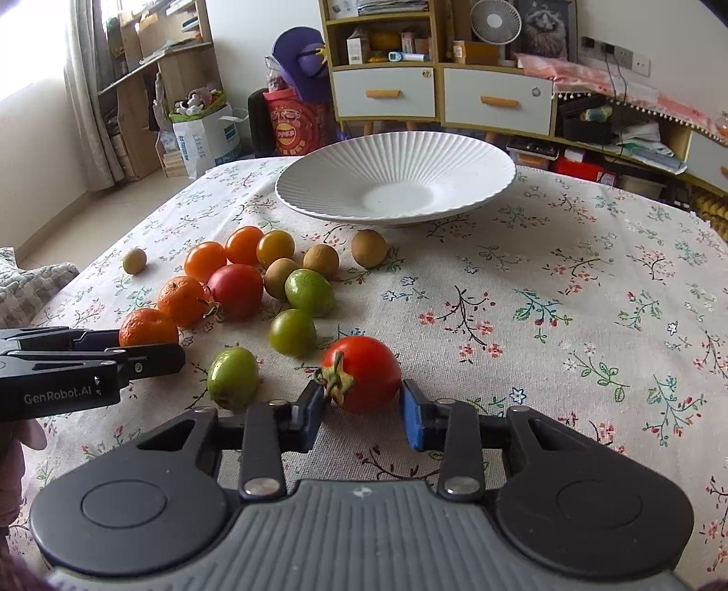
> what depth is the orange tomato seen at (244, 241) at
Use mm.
249 mm
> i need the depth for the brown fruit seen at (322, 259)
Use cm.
22 cm
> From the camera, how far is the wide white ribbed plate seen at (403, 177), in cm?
32 cm
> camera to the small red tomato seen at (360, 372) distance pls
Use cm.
13 cm
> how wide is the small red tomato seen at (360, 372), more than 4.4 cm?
Nope
